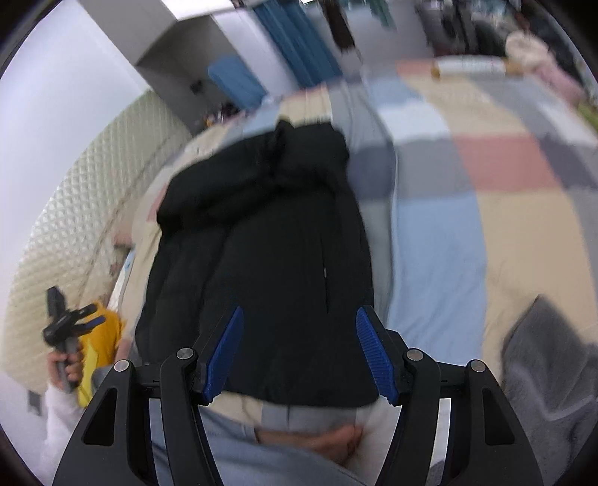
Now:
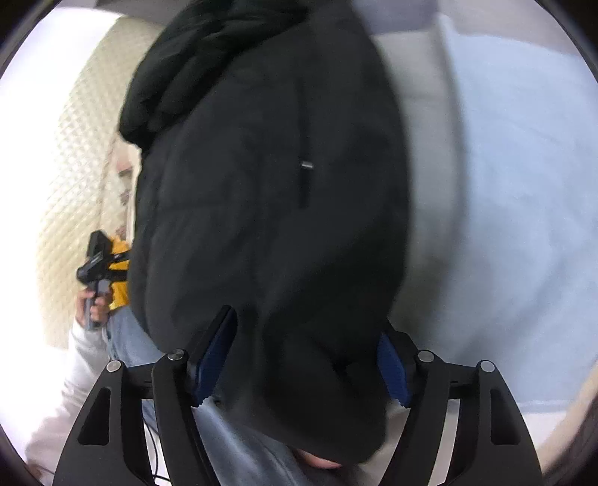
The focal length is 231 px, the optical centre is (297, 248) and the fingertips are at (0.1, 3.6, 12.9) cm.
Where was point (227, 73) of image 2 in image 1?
[270, 207]
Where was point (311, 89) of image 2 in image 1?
[330, 235]
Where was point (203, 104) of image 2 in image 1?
[251, 222]
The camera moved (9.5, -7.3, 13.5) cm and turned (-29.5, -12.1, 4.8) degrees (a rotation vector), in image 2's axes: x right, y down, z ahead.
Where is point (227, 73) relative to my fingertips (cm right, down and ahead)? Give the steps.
In image 1: (270, 207)
Lens distortion: too large to triangulate
Depth ≈ 20.1 cm
Right of the camera ≈ -8.1 cm
Down from the camera ≈ -20.4 cm
Offset = (right, down, depth) - fingertips = (-8.1, -20.4, 20.1) - (0.1, 3.6, 12.9) = (-8.2, -24.0, 7.2) cm
Between the fingers? no
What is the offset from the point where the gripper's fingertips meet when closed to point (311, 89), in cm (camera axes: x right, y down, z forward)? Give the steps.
In image 1: (330, 235)
Lens distortion: significant, but it mostly cancels in the depth
With the camera's turn undone = (330, 235) rotated by (29.5, 12.1, -4.8) degrees = (388, 87)
Parallax in x = 388 - 311 = 77 px
Pixels from centre = 388 - 297 = 91 px
Depth = (focal length · move right - pixels from centre · move ahead) / parallax = (231 · 9.5 - 91 · 13.5) / 77 = (2194.5 - 1228.5) / 77 = 966 / 77 = 12.5 cm
Right of the camera ≈ 1.0 cm
Down from the camera ≈ -10.5 cm
Offset = (right, down, depth) - fingertips = (1.0, -10.5, 12.5) - (0.1, 3.6, 12.9) = (0.9, -14.1, -0.4) cm
Between the fingers? no
